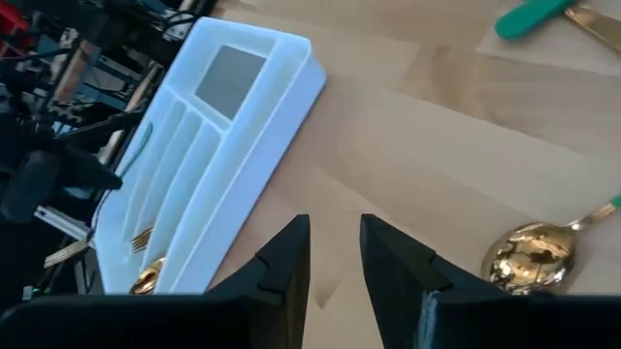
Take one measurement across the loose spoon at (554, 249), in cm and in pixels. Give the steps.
Actual size ~ 3.3 cm
Endpoints: (547, 223), (565, 283)
Size in the image = sqrt((565 - 547)**2 + (283 - 223)**2) = 63 px
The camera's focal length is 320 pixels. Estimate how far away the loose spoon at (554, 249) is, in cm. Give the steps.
Depth = focal length * actual size / size in the image = 320 * 3.3 / 63 = 16.8 cm
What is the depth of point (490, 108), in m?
0.221
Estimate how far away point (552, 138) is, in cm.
19.3
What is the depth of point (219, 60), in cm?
50.5
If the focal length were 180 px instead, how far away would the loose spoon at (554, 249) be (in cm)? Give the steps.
Depth = focal length * actual size / size in the image = 180 * 3.3 / 63 = 9.4 cm
